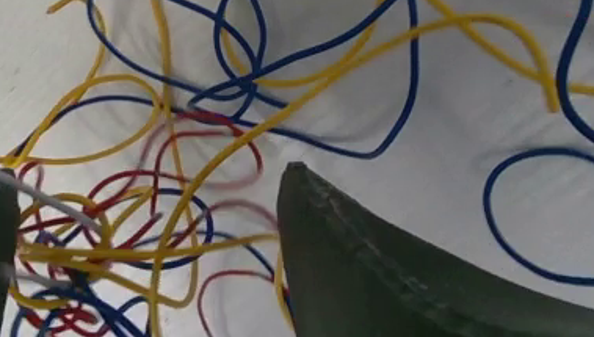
### Estimate how far from the lens the spot at x=126, y=190 is.
224 mm

### Is the spot at x=38, y=151 at less than 490 mm from the camera? Reply YES or NO.
YES

### How far from the spot at x=459, y=206 is the spot at x=33, y=126?
139 mm

### depth from camera for the spot at x=459, y=206
203 mm

### For the log: distance between the spot at x=568, y=235 and the spot at x=126, y=190?
130 mm

### How far away does the spot at x=568, y=235 sit from the point where this was shot?
199 mm

